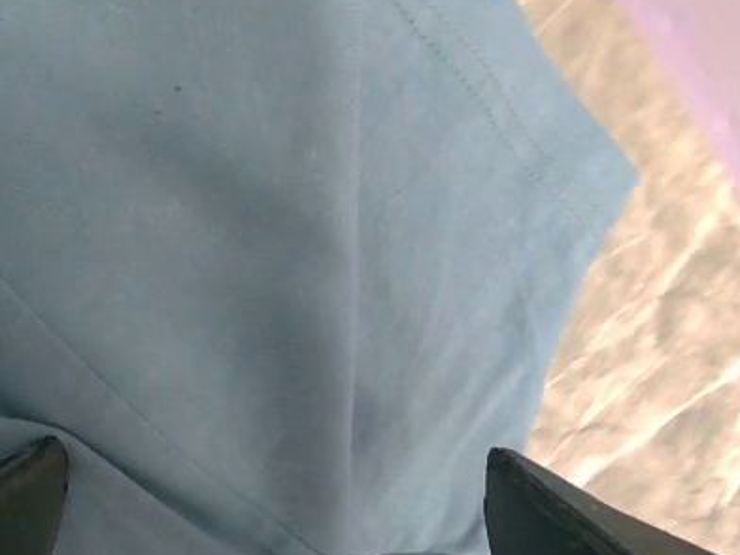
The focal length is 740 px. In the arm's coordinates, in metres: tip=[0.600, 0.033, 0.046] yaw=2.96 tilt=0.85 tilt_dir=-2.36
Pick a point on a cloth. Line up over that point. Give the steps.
Cloth: at (233, 202)
Spot straight below the gripper: (213, 429)
Offset right in the image ≈ 0.005 m
Offset up in the image ≈ 0.051 m
Image right, in the arm's axes = (cos(yaw), sin(yaw)) = (cos(2.96), sin(2.96)) = (-0.984, 0.181)
Image up, in the arm's axes = (-sin(yaw), cos(yaw)) = (-0.181, -0.984)
Move = offset right × image right + offset up × image up = 0.005 × (-0.984, 0.181) + 0.051 × (-0.181, -0.984) = (-0.014, -0.049) m
New position = tip + move = (0.600, 0.033) + (-0.014, -0.049) = (0.586, -0.016) m
Length of the move = √((-0.014)² + (-0.049)²) = 0.051 m
Lined up to begin with (within 0.02 m)? 0.051 ≥ 0.02, so no
